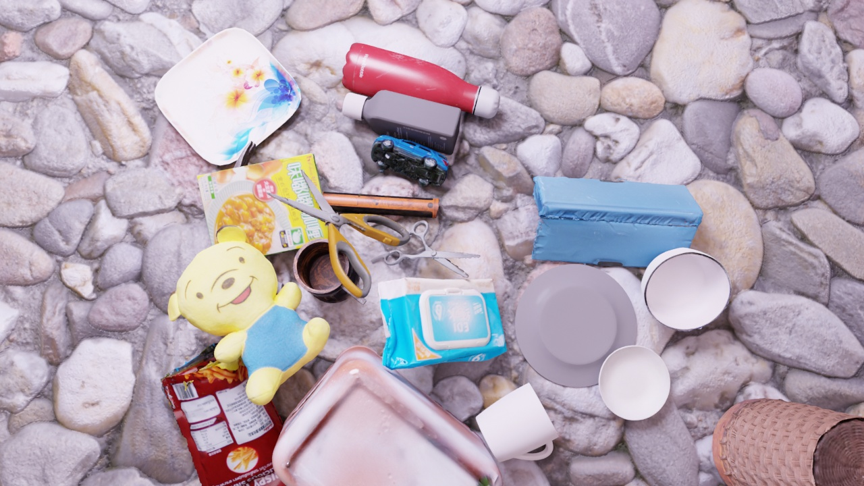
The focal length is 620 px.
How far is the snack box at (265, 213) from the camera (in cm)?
88.9
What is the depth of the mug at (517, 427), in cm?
85.4
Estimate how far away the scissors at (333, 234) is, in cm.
83.0
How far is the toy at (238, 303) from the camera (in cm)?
81.7
